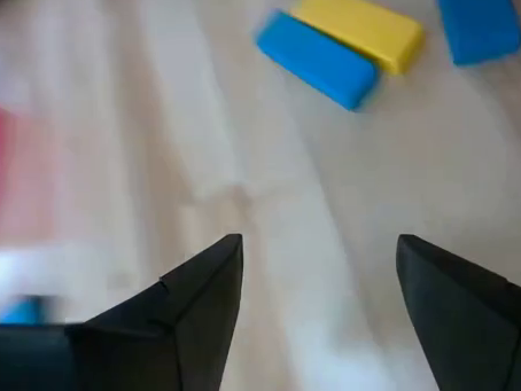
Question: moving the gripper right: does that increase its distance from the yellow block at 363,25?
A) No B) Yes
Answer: A) No

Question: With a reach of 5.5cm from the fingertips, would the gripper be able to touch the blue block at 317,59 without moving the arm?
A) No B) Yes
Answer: A) No

